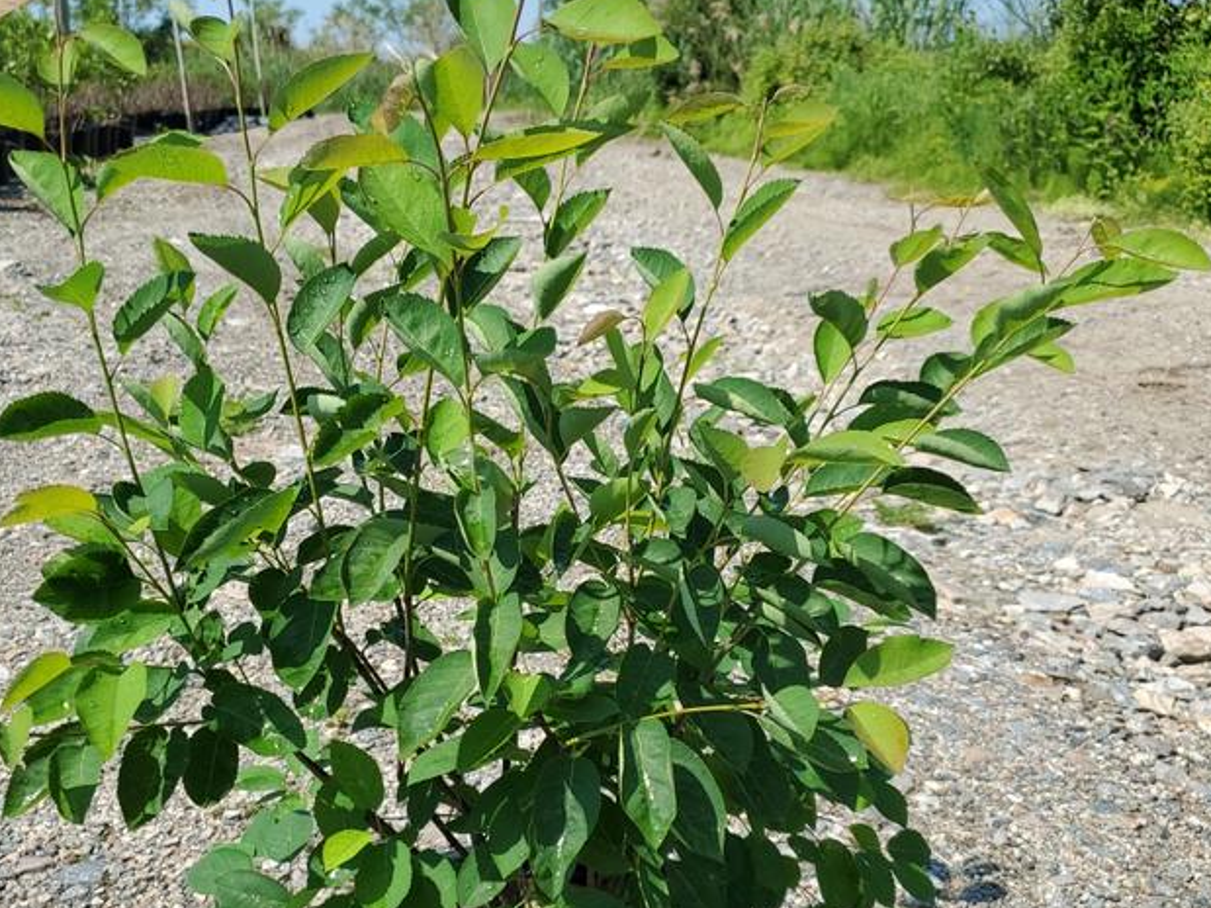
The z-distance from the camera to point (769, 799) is 133 cm.
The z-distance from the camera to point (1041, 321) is 126 cm.
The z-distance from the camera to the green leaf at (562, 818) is 123 cm.
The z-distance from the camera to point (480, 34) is 116 cm.
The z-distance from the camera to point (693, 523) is 134 cm.
